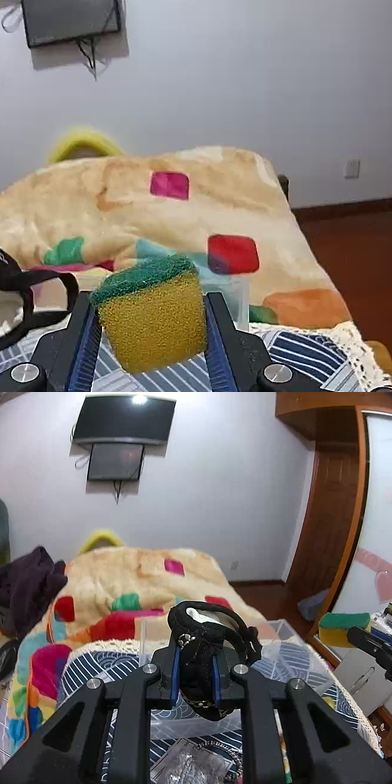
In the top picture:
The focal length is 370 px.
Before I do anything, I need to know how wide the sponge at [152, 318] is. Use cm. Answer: Best guess: 3.1 centimetres.
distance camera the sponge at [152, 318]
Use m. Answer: Depth: 0.107 metres.
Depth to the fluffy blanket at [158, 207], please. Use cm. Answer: Roughly 72.0 centimetres from the viewpoint.
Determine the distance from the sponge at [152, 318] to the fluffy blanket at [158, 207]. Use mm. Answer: Just about 616 millimetres.
